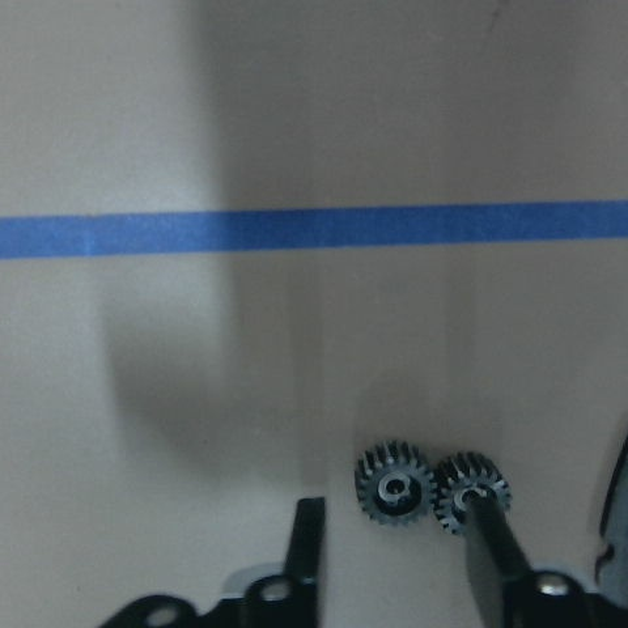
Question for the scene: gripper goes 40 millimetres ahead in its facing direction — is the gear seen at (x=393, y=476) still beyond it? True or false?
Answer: False.
